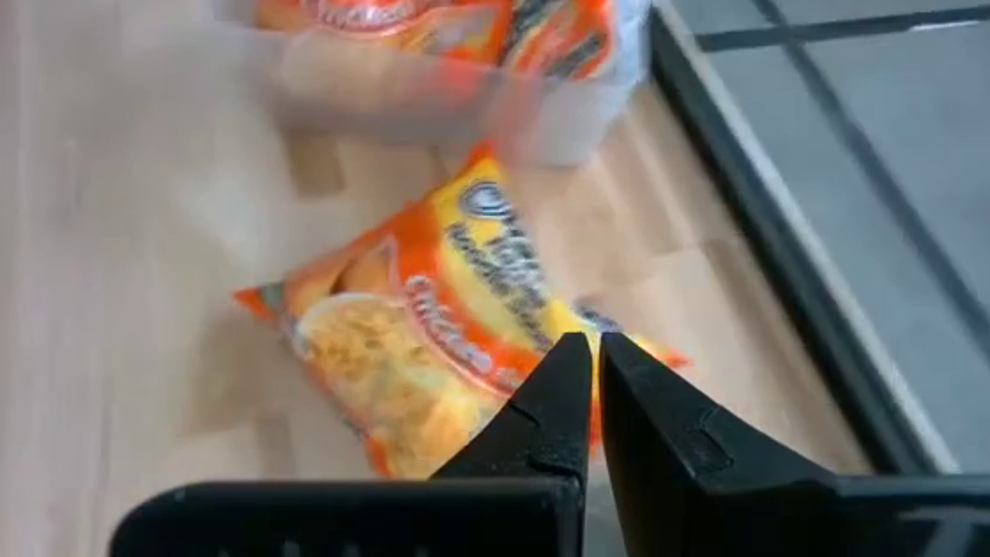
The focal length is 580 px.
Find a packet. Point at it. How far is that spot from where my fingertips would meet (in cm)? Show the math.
Where the fingertips would meet: at (605, 365), depth ≈ 10.9 cm
Packet: at (421, 319), depth ≈ 22.0 cm
Ahead = object depth - fingertip depth = 22.0 - 10.9 = 11.1 cm
Right of the fingertips ≈ -5.9 cm
Down from the fingertips ≈ 0.1 cm
Straight-line distance = sqrt(ahead^2 + right^2 + down^2) = sqrt(11.1^2 + (-5.9)^2 + 0.1^2) = 12.6 cm
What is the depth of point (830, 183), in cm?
149.3
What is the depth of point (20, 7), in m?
0.288
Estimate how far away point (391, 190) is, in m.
0.279
